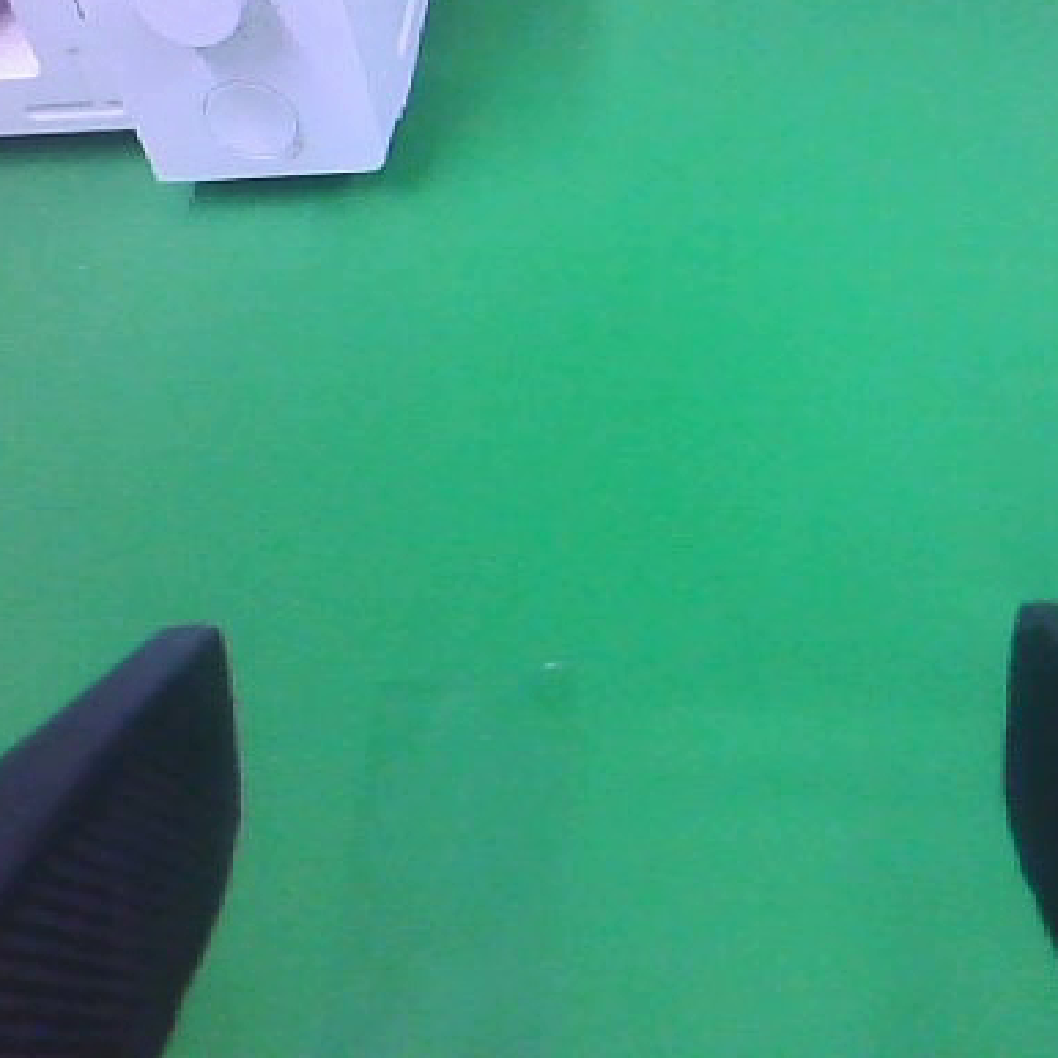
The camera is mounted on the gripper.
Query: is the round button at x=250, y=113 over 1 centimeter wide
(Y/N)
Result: Y.
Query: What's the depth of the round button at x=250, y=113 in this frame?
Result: 51 centimeters.
